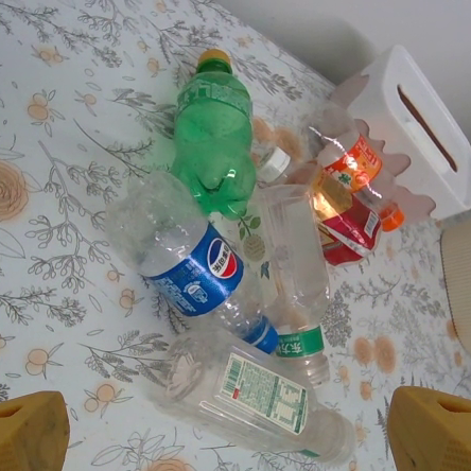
[request] Dragging a cursor across the photo from the left edge to the right edge, which would it pass first, the white label located at [253, 387] or the Pepsi bottle located at [158, 230]?
[reply] The Pepsi bottle.
[request] If this photo were rotated 180 degrees, which would then sit nearer the top edge, the green bottle located at [213, 163] or the white label located at [253, 387]?
[reply] The white label.
[request] If I exchange the positions of the white label located at [253, 387] and the Pepsi bottle located at [158, 230], which way does the Pepsi bottle located at [158, 230] travel in this photo, left or right?
[reply] Right.
